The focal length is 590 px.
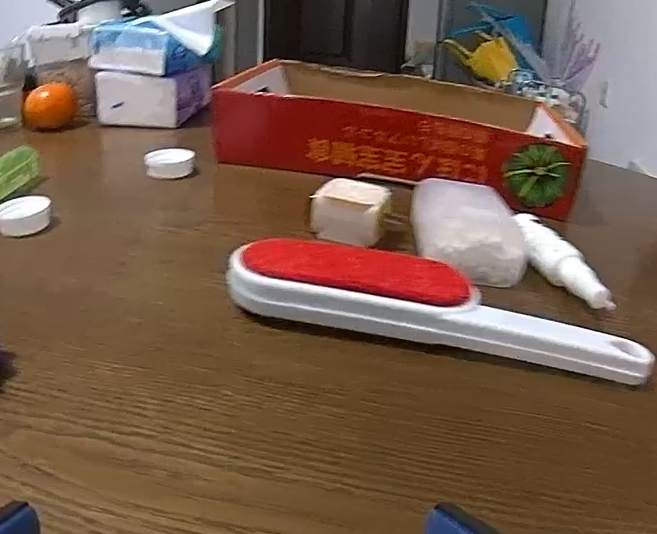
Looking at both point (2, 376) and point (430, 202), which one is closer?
point (2, 376)

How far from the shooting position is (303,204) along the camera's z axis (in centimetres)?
45.7

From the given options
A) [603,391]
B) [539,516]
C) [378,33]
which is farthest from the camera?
[378,33]

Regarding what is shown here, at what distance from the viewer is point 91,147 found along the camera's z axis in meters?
0.572

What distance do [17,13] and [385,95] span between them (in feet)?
9.186

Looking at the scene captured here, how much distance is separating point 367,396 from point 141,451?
10.2 cm

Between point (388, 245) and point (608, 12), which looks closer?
point (388, 245)

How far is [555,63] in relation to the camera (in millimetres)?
2511

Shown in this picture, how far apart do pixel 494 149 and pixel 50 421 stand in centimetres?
39.7

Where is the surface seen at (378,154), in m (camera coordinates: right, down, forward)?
(0.044, -0.096, 0.503)

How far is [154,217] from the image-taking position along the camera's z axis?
41.7 cm

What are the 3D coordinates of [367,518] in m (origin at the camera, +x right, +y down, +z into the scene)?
(0.016, 0.089, 0.200)

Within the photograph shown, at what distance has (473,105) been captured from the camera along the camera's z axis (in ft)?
2.220

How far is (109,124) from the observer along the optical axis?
645mm

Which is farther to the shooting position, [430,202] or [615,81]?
[615,81]

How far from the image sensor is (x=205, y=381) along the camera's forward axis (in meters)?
0.258

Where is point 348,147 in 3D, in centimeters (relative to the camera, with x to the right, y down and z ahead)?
(1.9, -10.2, 50.4)

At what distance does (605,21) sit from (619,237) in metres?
1.756

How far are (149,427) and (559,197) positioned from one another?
398 millimetres

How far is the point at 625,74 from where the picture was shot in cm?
162.5

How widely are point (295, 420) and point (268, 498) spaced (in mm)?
45

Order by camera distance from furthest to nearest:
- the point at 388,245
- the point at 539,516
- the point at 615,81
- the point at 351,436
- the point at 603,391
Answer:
the point at 615,81
the point at 388,245
the point at 603,391
the point at 351,436
the point at 539,516

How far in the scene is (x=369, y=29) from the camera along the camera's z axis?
458.3cm
